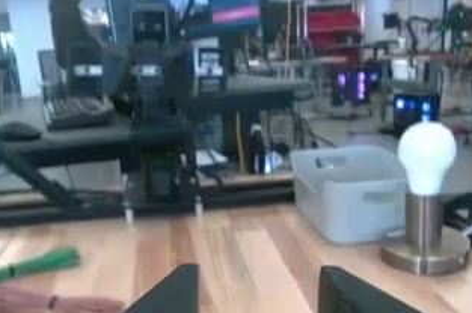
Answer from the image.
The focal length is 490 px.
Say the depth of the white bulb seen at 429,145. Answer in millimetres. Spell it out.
five hundred seventeen millimetres
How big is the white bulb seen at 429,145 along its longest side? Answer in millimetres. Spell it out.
seventy-eight millimetres
